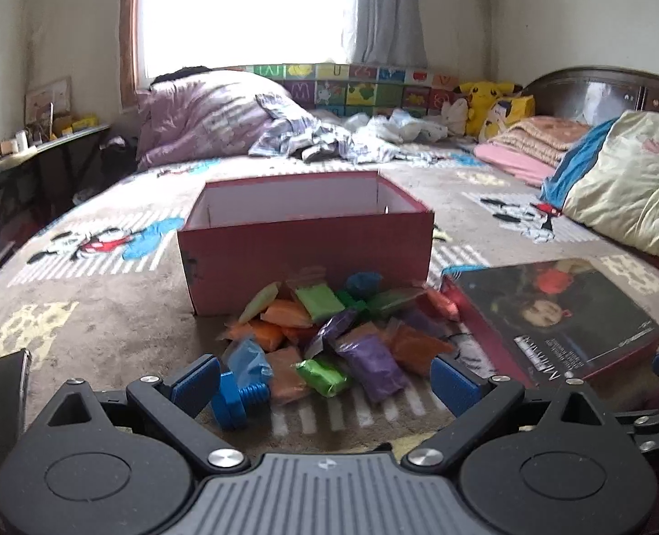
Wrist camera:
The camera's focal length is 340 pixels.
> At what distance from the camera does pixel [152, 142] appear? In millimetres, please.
1222 millimetres
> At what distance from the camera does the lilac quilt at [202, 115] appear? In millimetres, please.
1207 millimetres
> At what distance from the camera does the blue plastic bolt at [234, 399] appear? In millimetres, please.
231 millimetres
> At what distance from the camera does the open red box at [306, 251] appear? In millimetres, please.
345 millimetres
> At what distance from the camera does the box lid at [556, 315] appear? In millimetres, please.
321 millimetres
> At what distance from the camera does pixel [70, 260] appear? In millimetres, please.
482 millimetres
